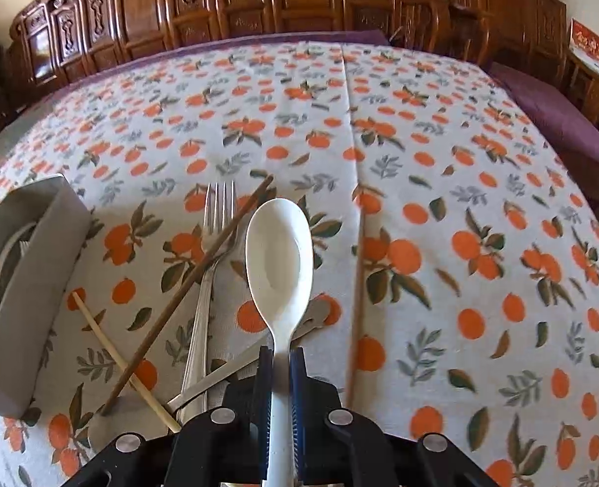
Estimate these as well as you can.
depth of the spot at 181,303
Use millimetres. 184
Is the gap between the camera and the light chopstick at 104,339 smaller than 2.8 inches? no
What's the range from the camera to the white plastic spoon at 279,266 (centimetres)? 14.5
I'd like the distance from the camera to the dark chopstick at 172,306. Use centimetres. 18.3
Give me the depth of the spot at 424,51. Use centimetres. 62.1
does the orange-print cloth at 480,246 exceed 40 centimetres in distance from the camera no
